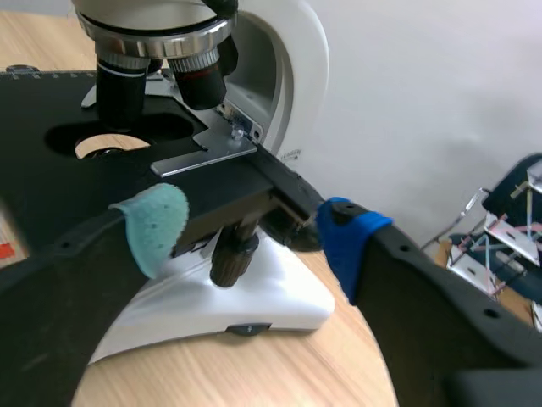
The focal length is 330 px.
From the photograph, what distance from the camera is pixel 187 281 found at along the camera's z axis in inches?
10.37

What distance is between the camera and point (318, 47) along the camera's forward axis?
192 millimetres

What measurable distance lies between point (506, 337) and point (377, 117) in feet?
3.99

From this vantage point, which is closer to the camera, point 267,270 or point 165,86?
point 165,86

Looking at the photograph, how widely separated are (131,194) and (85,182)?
0.78 inches

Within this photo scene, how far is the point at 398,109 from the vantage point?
116.3 cm

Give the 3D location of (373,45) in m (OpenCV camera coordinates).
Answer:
(0.304, -0.492, 1.034)

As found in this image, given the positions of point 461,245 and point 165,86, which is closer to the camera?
point 165,86

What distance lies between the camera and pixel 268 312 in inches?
11.82

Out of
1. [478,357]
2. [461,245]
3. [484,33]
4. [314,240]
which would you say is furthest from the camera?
[461,245]

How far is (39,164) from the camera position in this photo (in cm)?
14.2

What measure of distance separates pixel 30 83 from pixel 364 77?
1078mm

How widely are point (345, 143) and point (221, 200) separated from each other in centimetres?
114.9

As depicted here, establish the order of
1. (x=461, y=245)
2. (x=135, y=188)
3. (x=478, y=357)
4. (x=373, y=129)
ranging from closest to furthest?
(x=478, y=357) → (x=135, y=188) → (x=461, y=245) → (x=373, y=129)

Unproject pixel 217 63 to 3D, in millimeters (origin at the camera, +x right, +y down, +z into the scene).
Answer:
(-28, -65, 156)

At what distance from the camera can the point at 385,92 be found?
3.713 feet

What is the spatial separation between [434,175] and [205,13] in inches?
51.64

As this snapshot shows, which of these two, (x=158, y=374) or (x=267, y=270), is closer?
(x=158, y=374)

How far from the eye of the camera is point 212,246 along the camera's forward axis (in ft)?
0.92

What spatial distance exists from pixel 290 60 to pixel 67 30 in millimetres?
697

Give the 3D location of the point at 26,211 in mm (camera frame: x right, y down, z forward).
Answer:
(-95, 4, 124)

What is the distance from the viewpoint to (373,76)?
1.10 m

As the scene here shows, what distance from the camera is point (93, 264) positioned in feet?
0.30
